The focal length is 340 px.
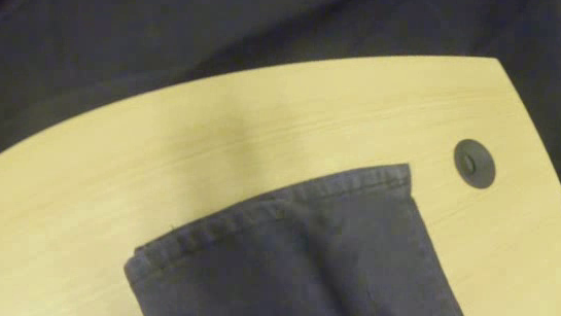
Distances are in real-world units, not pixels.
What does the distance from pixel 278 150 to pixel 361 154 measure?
77 mm

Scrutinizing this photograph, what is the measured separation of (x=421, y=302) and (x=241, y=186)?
18.9 cm

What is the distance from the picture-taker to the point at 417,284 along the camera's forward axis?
24.0cm

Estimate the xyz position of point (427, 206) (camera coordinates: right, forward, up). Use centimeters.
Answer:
(13.7, 27.9, -5.0)

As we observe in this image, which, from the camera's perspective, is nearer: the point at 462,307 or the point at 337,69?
the point at 462,307

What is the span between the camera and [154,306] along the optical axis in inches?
8.32

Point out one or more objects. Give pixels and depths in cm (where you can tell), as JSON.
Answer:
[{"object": "round dark cable grommet", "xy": [474, 164]}, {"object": "light wooden table", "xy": [79, 190]}, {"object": "cuff hem", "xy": [275, 208], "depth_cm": 25.7}]

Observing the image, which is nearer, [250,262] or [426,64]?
[250,262]

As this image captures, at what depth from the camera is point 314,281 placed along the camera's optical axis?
231mm

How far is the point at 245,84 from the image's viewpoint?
1.016 ft

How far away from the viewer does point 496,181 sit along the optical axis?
0.30 m

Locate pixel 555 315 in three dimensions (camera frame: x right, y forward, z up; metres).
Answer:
(0.304, 0.233, -0.205)

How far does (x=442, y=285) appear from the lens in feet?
0.79

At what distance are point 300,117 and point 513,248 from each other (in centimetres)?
27.3

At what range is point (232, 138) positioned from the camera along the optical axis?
0.934 feet

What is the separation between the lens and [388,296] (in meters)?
0.23

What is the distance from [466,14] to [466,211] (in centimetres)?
70.9
